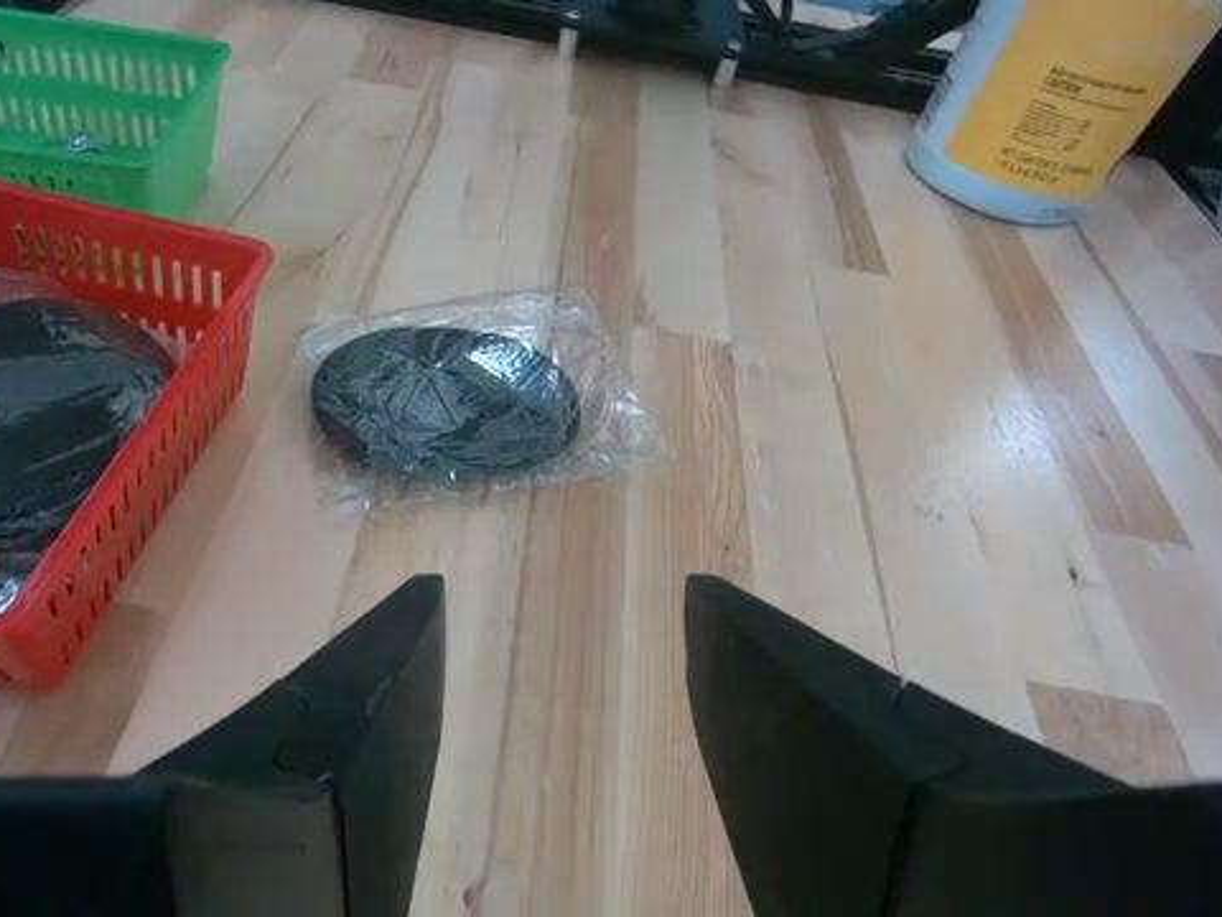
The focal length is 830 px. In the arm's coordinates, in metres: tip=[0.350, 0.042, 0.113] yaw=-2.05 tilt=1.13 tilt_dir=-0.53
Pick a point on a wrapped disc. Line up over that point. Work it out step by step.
Wrapped disc: pixel (3, 406)
Going straight down, the gripper lands at: (490, 907)
Gap right in the picture ~ -0.150 m
Gap up in the picture ~ 0.119 m
Picture right, in the arm's axes = (cos(yaw), sin(yaw)) = (cos(-2.05), sin(-2.05)) = (-0.461, -0.887)
Picture up, in the arm's axes = (-sin(yaw), cos(yaw)) = (0.887, -0.461)
Move = gap right * picture right + gap up * picture up = -0.150 * (-0.461, -0.887) + 0.119 * (0.887, -0.461) = (0.175, 0.078) m
Target = tip + move = (0.350, 0.042) + (0.175, 0.078) = (0.525, 0.120) m
Length of the move = sqrt(0.175**2 + 0.078**2) = 0.192 m
Lined up before the move (within 0.02 m)? 0.192 >= 0.02, so no
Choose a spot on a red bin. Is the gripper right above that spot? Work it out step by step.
Red bin: pixel (118, 551)
Going straight down, the gripper lands at: (490, 907)
Gap right in the picture ~ -0.106 m
Gap up in the picture ~ 0.078 m
Picture right, in the arm's axes = (cos(yaw), sin(yaw)) = (cos(-2.05), sin(-2.05)) = (-0.461, -0.887)
Picture up, in the arm's axes = (-sin(yaw), cos(yaw)) = (0.887, -0.461)
Move = gap right * picture right + gap up * picture up = -0.106 * (-0.461, -0.887) + 0.078 * (0.887, -0.461) = (0.118, 0.058) m
Target = tip + move = (0.350, 0.042) + (0.118, 0.058) = (0.468, 0.100) m
Length of the move = sqrt(0.118**2 + 0.058**2) = 0.131 m
Lined up (within 0.02 m)? 0.131 >= 0.02, so no
